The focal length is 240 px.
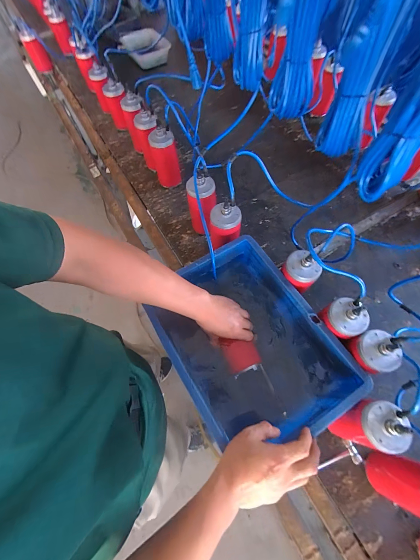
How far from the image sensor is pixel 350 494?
1.590 ft

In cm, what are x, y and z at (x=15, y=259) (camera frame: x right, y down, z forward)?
(-21.0, -2.2, 26.0)

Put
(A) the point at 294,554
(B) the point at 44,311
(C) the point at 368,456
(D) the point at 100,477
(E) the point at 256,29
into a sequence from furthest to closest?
1. (A) the point at 294,554
2. (C) the point at 368,456
3. (E) the point at 256,29
4. (B) the point at 44,311
5. (D) the point at 100,477

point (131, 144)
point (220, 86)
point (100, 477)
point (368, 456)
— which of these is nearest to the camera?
point (100, 477)

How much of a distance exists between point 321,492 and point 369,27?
758 millimetres

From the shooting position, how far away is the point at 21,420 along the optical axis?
0.183 meters

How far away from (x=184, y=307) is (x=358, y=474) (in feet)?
1.654

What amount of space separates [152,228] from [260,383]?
1.825 ft

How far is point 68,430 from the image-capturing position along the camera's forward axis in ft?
0.702

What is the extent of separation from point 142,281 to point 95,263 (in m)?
0.074

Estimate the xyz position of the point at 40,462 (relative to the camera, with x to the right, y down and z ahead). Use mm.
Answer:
(-131, 141, 186)

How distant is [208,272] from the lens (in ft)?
1.932

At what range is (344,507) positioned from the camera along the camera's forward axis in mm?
476

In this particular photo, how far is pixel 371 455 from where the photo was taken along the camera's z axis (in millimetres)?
504

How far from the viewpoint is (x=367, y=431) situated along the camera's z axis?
0.394 meters

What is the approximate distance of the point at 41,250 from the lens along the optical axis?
0.275 m

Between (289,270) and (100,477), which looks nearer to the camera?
(100,477)

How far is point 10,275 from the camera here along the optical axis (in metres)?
0.267

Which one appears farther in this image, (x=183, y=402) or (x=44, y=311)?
(x=183, y=402)

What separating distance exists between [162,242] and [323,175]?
589 millimetres

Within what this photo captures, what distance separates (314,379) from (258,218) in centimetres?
48.7

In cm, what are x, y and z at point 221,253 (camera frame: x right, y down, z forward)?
(2.8, -6.1, 56.1)
